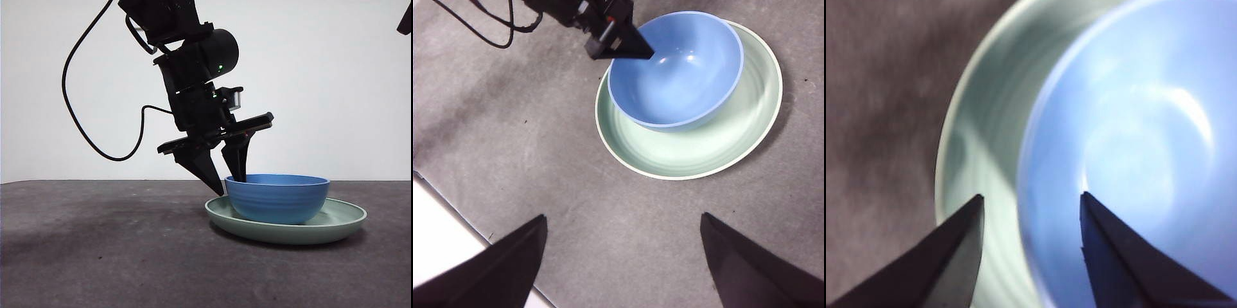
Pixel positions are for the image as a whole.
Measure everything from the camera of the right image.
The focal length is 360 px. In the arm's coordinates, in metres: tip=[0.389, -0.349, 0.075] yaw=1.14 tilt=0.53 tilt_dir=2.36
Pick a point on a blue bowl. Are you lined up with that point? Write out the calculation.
Blue bowl: pixel (1156, 149)
Spot straight below the gripper: (1035, 203)
Offset right in the image: about 0.066 m
Offset up in the image: about 0.021 m
Image right, in the arm's axes = (cos(yaw), sin(yaw)) = (cos(1.14), sin(1.14)) = (0.418, 0.909)
Image up, in the arm's axes = (-sin(yaw), cos(yaw)) = (-0.909, 0.418)
Move = offset right * image right + offset up * image up = 0.066 * (0.418, 0.909) + 0.021 * (-0.909, 0.418) = (0.008, 0.069) m
Target = tip + move = (0.389, -0.349) + (0.008, 0.069) = (0.397, -0.280) m
Length of the move = sqrt(0.008^2 + 0.069^2) = 0.069 m
Lined up (within 0.02 m)? 0.069 >= 0.02, so no
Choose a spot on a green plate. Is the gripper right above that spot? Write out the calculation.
Green plate: pixel (989, 108)
Spot straight below the gripper: (1035, 203)
Offset right in the image: about -0.014 m
Offset up in the image: about 0.038 m
Image right, in the arm's axes = (cos(yaw), sin(yaw)) = (cos(1.14), sin(1.14)) = (0.418, 0.909)
Image up, in the arm's axes = (-sin(yaw), cos(yaw)) = (-0.909, 0.418)
Move = offset right * image right + offset up * image up = -0.014 * (0.418, 0.909) + 0.038 * (-0.909, 0.418) = (-0.040, 0.003) m
Target = tip + move = (0.389, -0.349) + (-0.040, 0.003) = (0.349, -0.346) m
Length of the move = sqrt((-0.040)^2 + 0.003^2) = 0.040 m
Lined up (within 0.02 m)? 0.040 >= 0.02, so no
